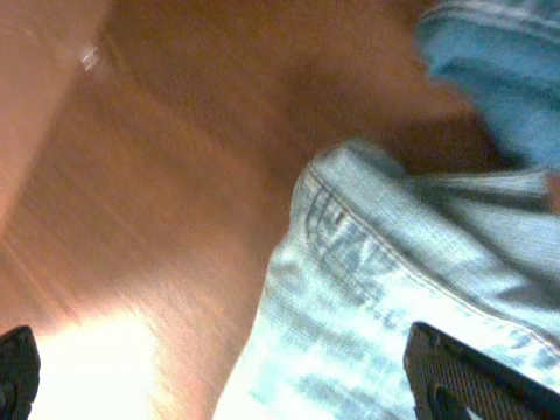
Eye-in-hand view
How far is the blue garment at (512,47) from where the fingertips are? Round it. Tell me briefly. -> The blue garment at (512,47) sits 7 in from the gripper's fingertips.
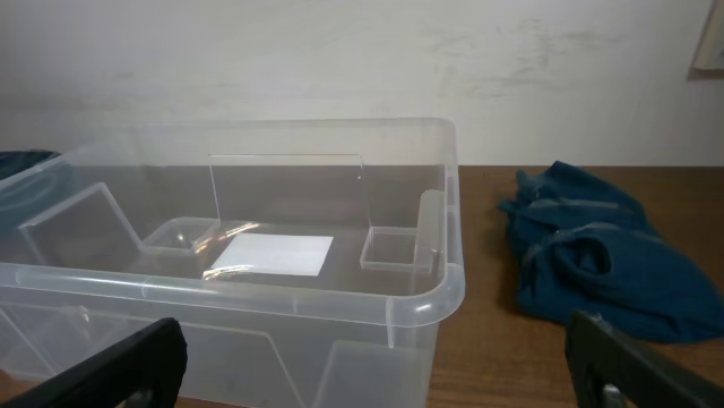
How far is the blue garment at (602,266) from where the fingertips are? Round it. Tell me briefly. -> The blue garment at (602,266) sits 11 in from the gripper's fingertips.
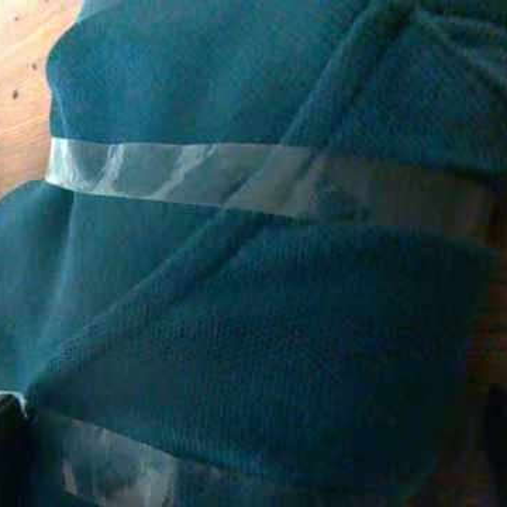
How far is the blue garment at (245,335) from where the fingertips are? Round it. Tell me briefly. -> The blue garment at (245,335) sits 1 in from the gripper's fingertips.
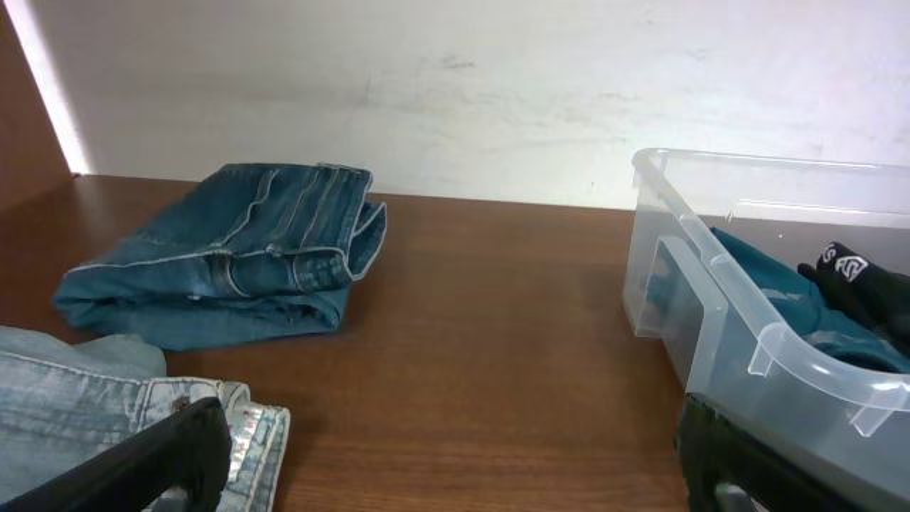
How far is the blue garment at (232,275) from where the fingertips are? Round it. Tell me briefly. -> The blue garment at (232,275) sits 12 in from the gripper's fingertips.
